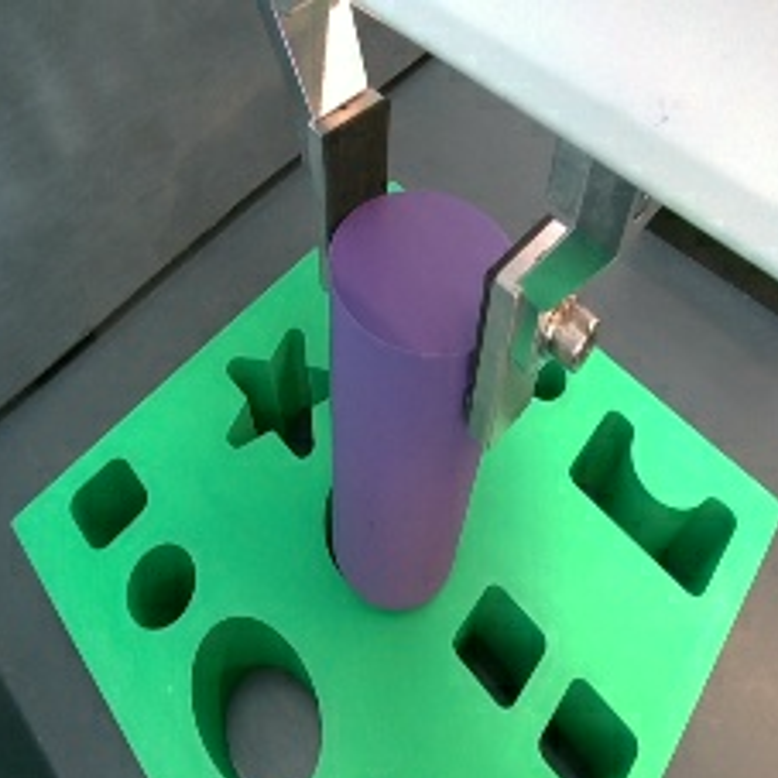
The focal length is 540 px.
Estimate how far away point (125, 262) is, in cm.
32.8
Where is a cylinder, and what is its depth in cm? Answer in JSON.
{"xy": [409, 269], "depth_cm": 13.8}
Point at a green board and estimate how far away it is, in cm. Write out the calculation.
Location: (529, 718)
Opposite edges: (76, 463), (677, 740)
Size in the image = sqrt((677 - 76)**2 + (740 - 463)**2) = 662 px
True size ~ 24.9 cm
Distance = focal length * true size / size in the image = 540 * 24.9 / 662 = 20.3 cm
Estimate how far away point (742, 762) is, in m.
0.23
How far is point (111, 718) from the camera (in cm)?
23.4
